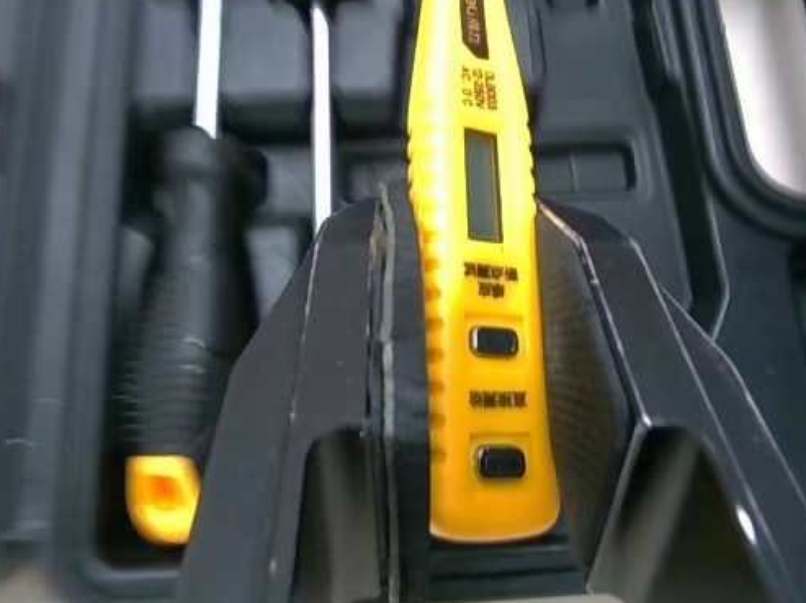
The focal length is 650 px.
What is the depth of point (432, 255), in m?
0.080
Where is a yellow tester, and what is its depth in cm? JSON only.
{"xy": [478, 218], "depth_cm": 8.3}
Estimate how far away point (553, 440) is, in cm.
7.7
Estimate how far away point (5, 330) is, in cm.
12.1
